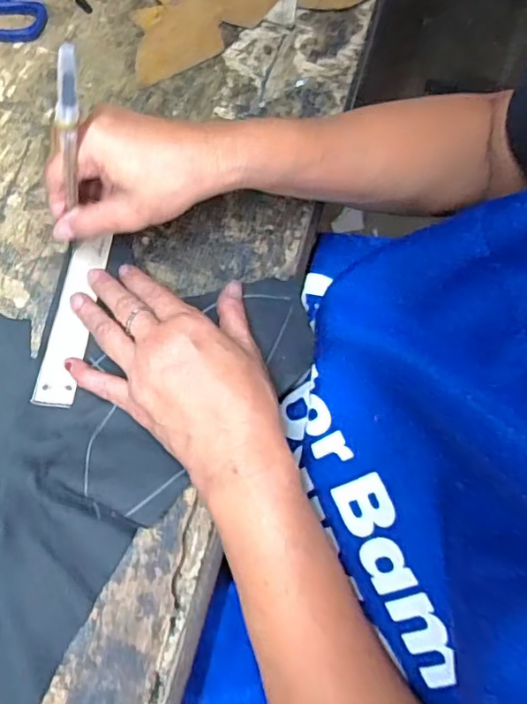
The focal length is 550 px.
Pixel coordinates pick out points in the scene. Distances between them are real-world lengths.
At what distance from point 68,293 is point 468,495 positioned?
9.30 inches

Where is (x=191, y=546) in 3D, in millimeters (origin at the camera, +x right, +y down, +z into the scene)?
(-50, 106, 360)

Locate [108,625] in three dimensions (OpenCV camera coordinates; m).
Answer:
(-0.090, 0.140, 0.326)

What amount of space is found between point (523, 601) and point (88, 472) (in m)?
0.205

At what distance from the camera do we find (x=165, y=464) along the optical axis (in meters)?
0.336

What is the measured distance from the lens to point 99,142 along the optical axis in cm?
27.1

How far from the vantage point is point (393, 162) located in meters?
0.346

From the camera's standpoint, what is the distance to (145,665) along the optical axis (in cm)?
33.0

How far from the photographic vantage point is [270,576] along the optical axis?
0.942 feet

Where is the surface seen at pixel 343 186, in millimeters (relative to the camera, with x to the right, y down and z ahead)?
(45, -107, 350)

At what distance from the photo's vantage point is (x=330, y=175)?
0.334m

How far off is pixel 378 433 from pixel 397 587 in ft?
0.220

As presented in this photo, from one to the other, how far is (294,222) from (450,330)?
149 millimetres

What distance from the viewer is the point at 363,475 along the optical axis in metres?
0.322

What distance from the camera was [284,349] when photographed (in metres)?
0.375

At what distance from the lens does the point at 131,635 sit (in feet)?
1.075

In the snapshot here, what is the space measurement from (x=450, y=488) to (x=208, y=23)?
364 mm

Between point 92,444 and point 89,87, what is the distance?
0.864 ft
